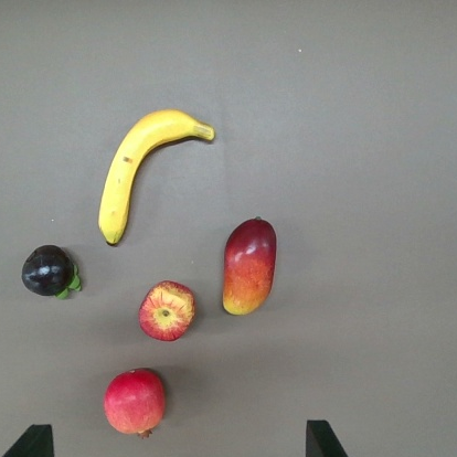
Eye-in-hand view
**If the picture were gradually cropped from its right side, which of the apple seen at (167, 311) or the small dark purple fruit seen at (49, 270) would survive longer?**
the small dark purple fruit

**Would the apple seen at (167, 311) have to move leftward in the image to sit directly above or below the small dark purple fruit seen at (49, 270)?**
yes

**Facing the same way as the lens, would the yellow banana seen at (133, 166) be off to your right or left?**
left

